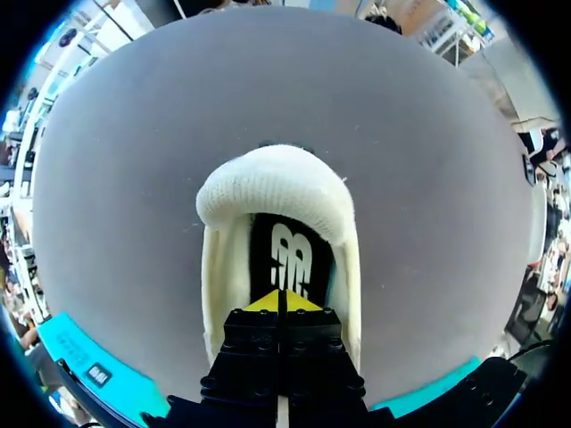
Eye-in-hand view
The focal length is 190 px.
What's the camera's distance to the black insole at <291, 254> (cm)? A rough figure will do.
12 centimeters.
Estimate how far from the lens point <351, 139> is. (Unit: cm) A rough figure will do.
16 centimeters.
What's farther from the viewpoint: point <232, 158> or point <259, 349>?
Point <232, 158>.
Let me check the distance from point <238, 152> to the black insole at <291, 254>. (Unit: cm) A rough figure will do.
10 centimeters.
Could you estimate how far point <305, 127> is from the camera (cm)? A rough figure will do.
16 centimeters.
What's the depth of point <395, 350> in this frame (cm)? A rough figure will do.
17 centimeters.
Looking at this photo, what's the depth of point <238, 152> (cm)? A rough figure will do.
16 centimeters.
